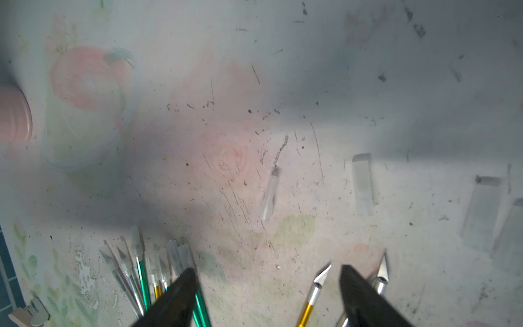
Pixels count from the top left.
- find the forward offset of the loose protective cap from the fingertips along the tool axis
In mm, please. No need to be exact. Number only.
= 89
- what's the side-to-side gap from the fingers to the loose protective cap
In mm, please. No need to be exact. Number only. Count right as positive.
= 6
